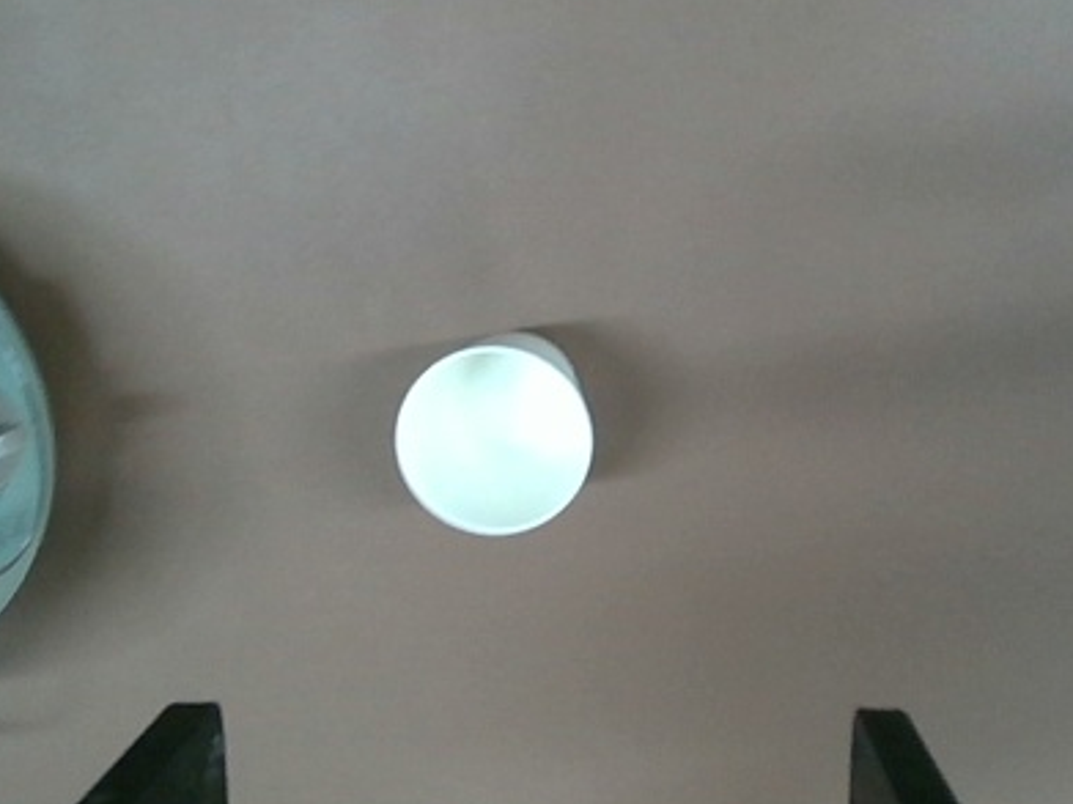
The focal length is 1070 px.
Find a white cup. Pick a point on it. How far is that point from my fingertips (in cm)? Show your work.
Where the fingertips would meet: at (537, 765), depth ≈ 16.4 cm
White cup: at (465, 440), depth ≈ 43.7 cm
Ahead = object depth − fingertip depth = 43.7 − 16.4 = 27.3 cm
Right of the fingertips ≈ -4.7 cm
Down from the fingertips ≈ -3.0 cm
Total distance = √(ahead² + right² + down²) = √(27.3² + (-4.7)² + (-3.0)²) = 27.9 cm
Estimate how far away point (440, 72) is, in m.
0.47
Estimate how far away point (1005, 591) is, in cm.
51.5
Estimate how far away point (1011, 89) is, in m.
0.46
